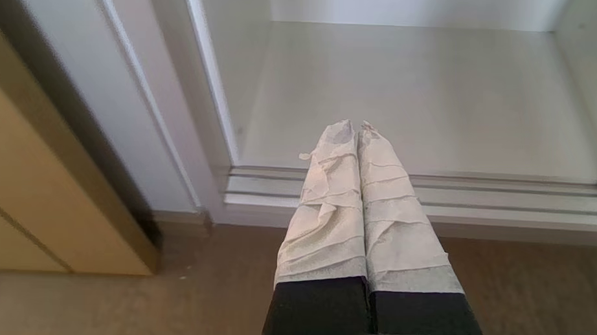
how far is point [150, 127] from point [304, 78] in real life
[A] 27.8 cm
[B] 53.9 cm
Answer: B
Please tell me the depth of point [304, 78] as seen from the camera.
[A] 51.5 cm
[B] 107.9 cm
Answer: B
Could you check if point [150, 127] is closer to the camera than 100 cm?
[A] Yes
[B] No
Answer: A
